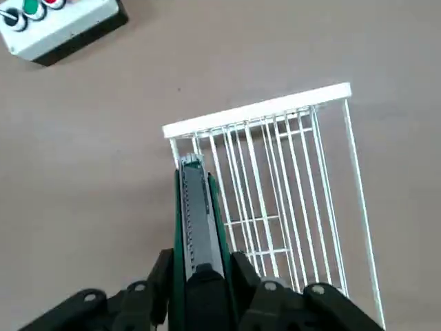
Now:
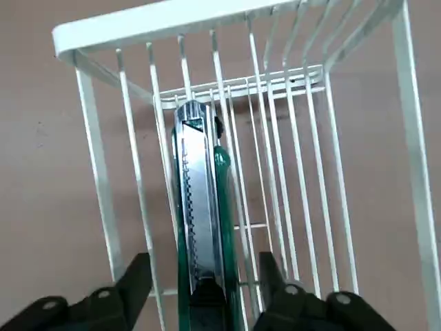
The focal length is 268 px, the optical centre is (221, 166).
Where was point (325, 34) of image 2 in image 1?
[311, 81]
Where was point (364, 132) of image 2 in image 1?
[341, 148]
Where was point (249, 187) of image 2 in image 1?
[261, 191]
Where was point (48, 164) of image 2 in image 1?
[117, 180]
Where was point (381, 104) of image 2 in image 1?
[352, 128]
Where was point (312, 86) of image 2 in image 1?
[303, 118]
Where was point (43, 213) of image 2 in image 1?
[115, 215]
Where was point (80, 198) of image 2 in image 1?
[141, 203]
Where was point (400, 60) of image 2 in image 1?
[342, 129]
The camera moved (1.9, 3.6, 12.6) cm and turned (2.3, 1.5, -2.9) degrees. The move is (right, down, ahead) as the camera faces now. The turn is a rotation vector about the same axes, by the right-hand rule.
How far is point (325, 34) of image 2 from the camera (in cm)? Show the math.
Same point in image 1: (311, 81)
Lens distortion: small
With the camera's turn undone = (311, 81) rotated by (-2.3, -1.5, 2.9) degrees = (306, 98)
Shift in y = 98 − 34 = 64 px
Pixels from centre = 98 − 166 = -68 px
Depth = (focal length × move down − pixels from centre × move ahead) ÷ shift = (268 × 3.6 − (-68) × 12.6) ÷ 64 = (964.8 − (-856.8)) ÷ 64 = 1821.6 ÷ 64 = 28.5 cm
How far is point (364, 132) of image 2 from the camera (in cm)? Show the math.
Same point in image 1: (341, 148)
Lens distortion: small
With the camera's turn undone = (341, 148) rotated by (-2.3, -1.5, 2.9) degrees = (333, 165)
Shift in y = 165 − 132 = 33 px
Pixels from centre = 165 − 166 = -1 px
Depth = (focal length × move down − pixels from centre × move ahead) ÷ shift = (268 × 3.6 − (-1) × 12.6) ÷ 33 = (964.8 − (-12.6)) ÷ 33 = 977.4 ÷ 33 = 29.6 cm
